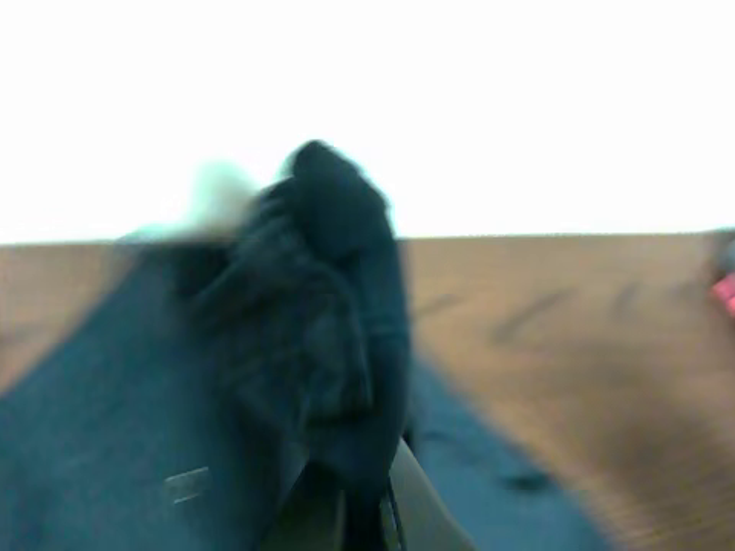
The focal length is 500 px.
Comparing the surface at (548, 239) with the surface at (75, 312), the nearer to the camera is the surface at (75, 312).
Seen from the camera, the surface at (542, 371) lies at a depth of 42 cm.
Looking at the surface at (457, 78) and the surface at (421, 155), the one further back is the surface at (421, 155).
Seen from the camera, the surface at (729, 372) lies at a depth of 47 cm.
